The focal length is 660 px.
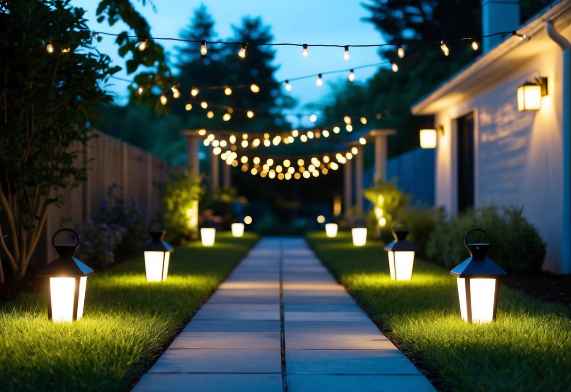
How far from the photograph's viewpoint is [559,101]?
8.47 metres

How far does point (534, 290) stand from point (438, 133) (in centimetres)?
762

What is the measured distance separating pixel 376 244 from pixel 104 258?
793cm

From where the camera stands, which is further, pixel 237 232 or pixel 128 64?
pixel 237 232

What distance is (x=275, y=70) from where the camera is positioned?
4288 centimetres

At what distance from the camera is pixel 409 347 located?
15.7 ft

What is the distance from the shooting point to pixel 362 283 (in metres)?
8.30

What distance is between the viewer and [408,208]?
618 inches

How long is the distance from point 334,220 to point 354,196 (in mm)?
4910

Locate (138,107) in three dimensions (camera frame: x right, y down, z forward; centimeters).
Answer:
(-966, -582, 4300)

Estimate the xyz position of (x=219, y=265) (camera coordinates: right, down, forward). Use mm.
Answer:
(-1084, 1141, 10711)

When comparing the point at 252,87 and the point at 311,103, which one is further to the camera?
the point at 311,103

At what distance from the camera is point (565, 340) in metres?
4.62

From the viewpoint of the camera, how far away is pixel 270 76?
42719mm

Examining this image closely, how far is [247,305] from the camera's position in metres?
7.08

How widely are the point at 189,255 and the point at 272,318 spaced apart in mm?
6804

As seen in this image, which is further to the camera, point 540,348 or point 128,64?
point 128,64

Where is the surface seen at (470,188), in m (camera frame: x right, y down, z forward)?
(3.72, -0.15, 13.15)

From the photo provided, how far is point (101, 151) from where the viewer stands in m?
11.5

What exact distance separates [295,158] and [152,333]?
805 inches

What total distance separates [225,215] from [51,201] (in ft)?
51.4

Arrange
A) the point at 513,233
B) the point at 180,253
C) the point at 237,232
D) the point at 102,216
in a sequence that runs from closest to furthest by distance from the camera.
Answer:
the point at 513,233, the point at 102,216, the point at 180,253, the point at 237,232

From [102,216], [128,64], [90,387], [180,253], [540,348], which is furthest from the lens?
[180,253]
